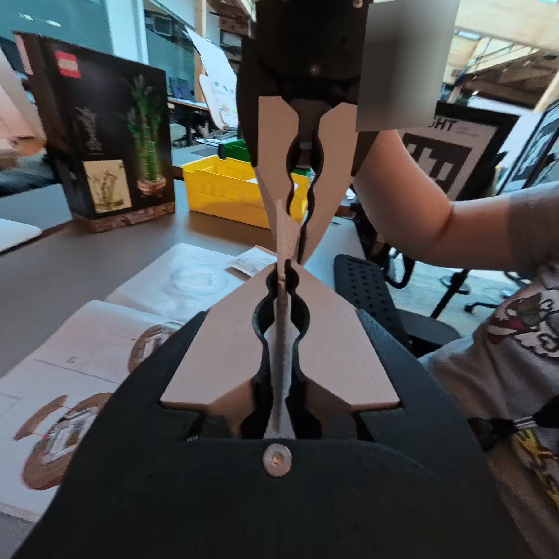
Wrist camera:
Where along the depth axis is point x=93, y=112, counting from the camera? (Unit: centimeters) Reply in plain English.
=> The distance from the camera to point x=93, y=112 is 40 cm.
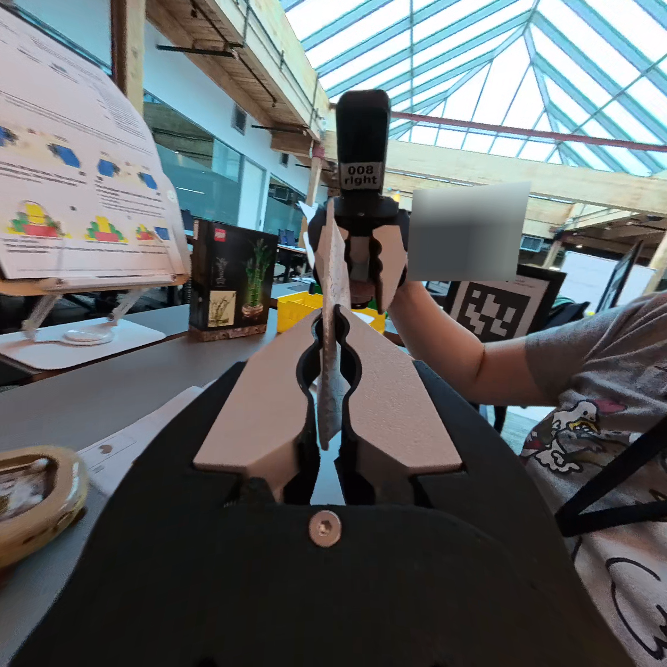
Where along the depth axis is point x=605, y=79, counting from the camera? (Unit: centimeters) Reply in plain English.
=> The distance from the camera to point x=605, y=79 is 496 cm.
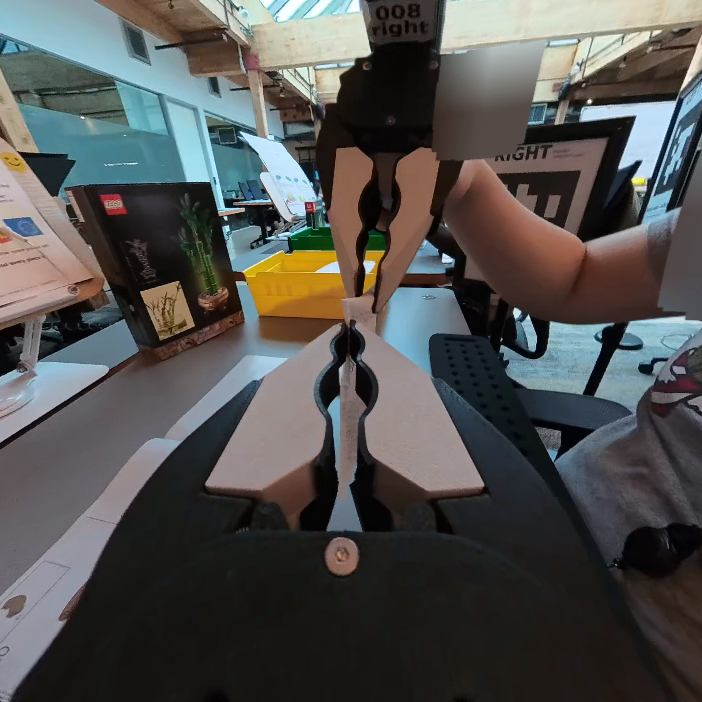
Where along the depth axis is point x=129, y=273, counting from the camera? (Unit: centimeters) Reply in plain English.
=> The distance from the camera to point x=129, y=273 is 43 cm.
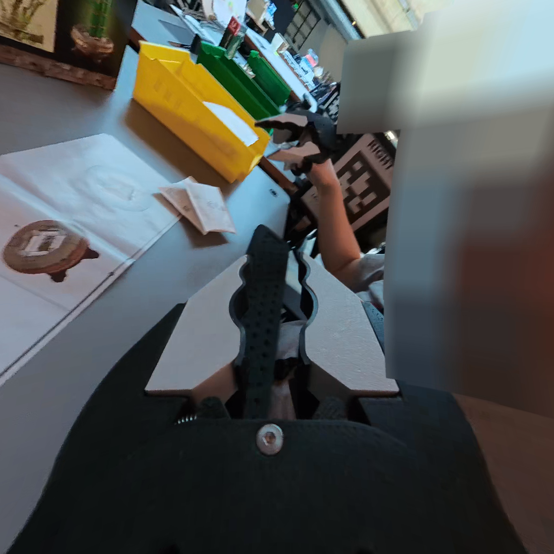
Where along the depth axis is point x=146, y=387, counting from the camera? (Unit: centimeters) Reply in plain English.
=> The distance from the camera to point x=146, y=387 is 6 cm.
